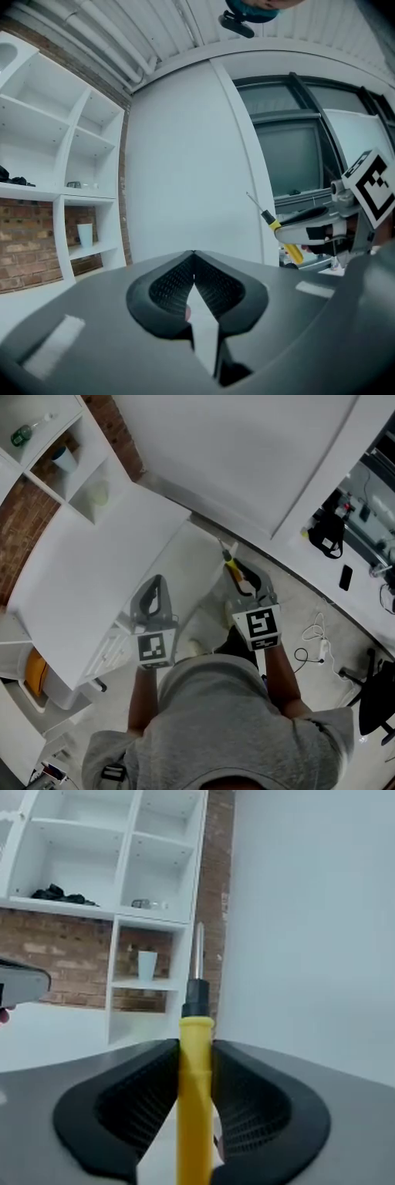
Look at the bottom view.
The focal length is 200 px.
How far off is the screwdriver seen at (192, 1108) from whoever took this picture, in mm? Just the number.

109

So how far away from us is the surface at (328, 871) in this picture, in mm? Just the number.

511

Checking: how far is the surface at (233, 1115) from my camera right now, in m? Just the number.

0.095

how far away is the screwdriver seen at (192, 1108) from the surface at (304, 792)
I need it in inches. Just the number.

40.1

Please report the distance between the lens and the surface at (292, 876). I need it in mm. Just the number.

661

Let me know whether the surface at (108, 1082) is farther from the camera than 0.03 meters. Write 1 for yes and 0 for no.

1

